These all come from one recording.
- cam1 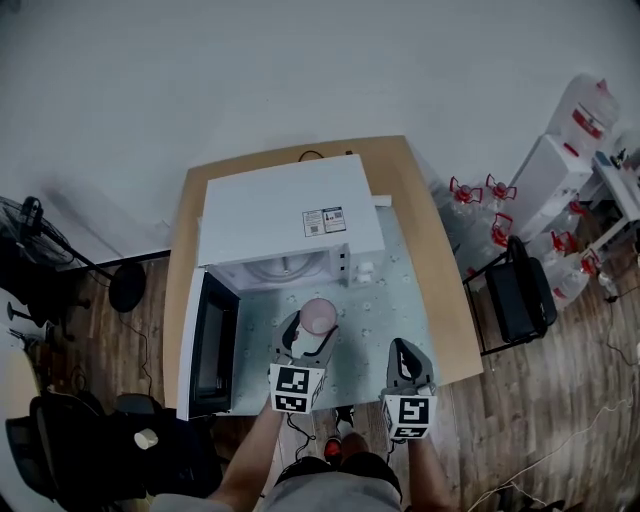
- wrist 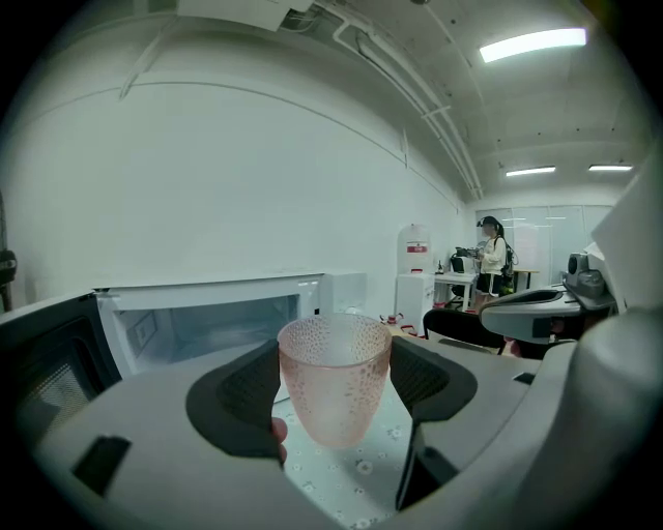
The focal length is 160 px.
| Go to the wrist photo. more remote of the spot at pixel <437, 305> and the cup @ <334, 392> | The spot at pixel <437, 305>. |
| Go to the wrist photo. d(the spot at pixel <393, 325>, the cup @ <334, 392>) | 49 in. |
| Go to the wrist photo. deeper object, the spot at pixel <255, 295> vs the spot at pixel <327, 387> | The spot at pixel <255, 295>. |
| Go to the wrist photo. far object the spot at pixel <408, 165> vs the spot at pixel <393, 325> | The spot at pixel <408, 165>. |
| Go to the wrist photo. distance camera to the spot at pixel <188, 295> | 6 in. |
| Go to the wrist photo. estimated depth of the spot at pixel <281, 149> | 31 in. |
